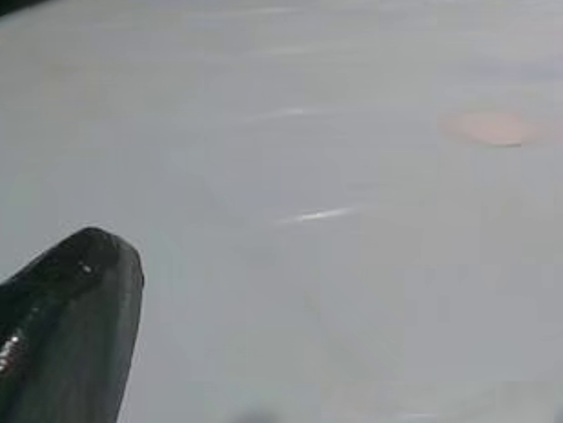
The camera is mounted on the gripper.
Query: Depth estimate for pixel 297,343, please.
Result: 21.3 centimetres.
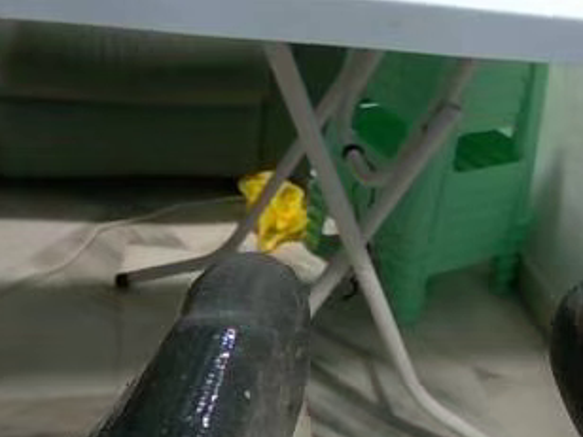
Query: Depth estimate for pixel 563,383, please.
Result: 9.8 centimetres.
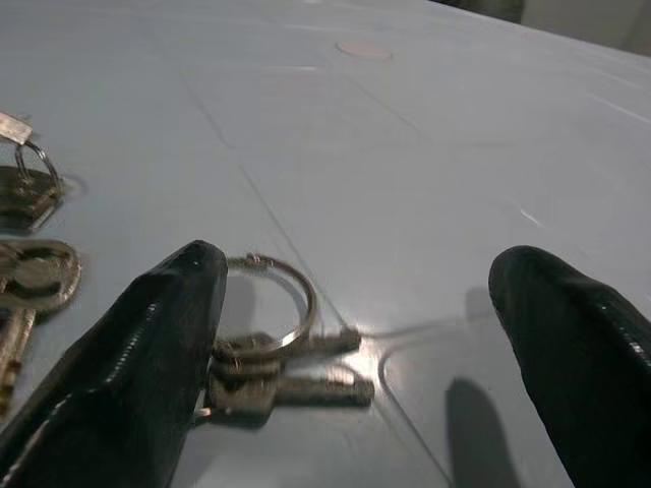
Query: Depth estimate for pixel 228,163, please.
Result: 18.0 centimetres.
